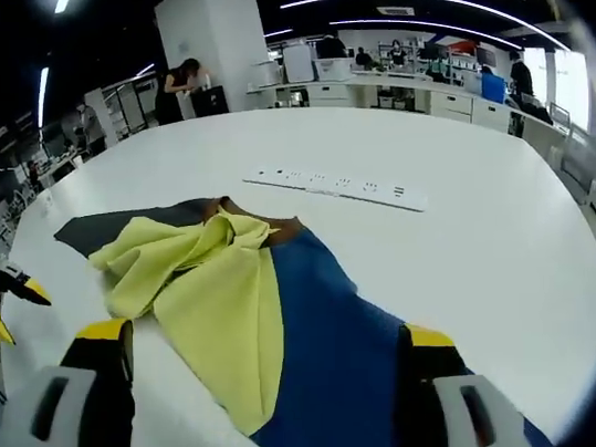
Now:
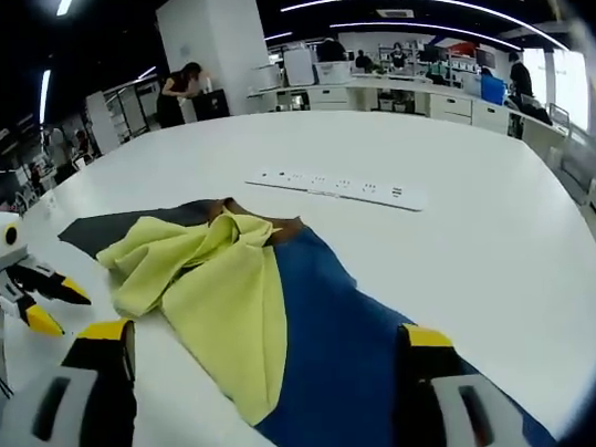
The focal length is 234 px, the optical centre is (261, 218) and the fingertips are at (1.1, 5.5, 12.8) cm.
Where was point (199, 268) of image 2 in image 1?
[193, 272]
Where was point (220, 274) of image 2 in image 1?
[214, 277]
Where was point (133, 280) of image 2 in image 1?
[125, 283]
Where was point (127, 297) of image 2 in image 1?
[120, 300]
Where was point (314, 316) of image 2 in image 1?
[312, 322]
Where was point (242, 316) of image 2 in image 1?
[237, 321]
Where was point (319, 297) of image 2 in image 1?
[316, 300]
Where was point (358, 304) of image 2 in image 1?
[358, 309]
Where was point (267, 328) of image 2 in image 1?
[262, 332]
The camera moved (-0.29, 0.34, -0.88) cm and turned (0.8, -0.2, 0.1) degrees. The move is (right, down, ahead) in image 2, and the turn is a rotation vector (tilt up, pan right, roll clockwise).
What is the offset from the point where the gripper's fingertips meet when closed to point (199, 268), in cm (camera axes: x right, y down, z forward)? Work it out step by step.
Match in image 1: (193, 272)
Lens distortion: small
Corrected for the turn = (193, 272) rotated by (-0.8, 0.2, -0.1) degrees = (194, 276)
Shift in y = 276 - 268 = 8 px, too small to triangulate
Depth by eye ≈ 20.9 cm
Right of the camera ≈ -5.8 cm
Down from the camera ≈ 4.7 cm
Offset = (right, down, depth) - fingertips = (-5.8, 4.7, 20.9) - (1.1, 5.5, 12.8) = (-6.9, -0.8, 8.1) cm
Is that point where the fingertips would close? no
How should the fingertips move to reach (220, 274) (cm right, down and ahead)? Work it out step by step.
Match in image 1: (214, 277)
Lens distortion: small
Corrected for the turn = (214, 277) rotated by (-0.8, 0.2, -0.1) degrees = (215, 281)
Shift in y = 281 - 274 = 7 px, too small to triangulate
Depth by eye ≈ 20.6 cm
Right of the camera ≈ -3.8 cm
Down from the camera ≈ 5.1 cm
Offset = (right, down, depth) - fingertips = (-3.8, 5.1, 20.6) - (1.1, 5.5, 12.8) = (-4.9, -0.4, 7.8) cm
Is that point where the fingertips would close? no
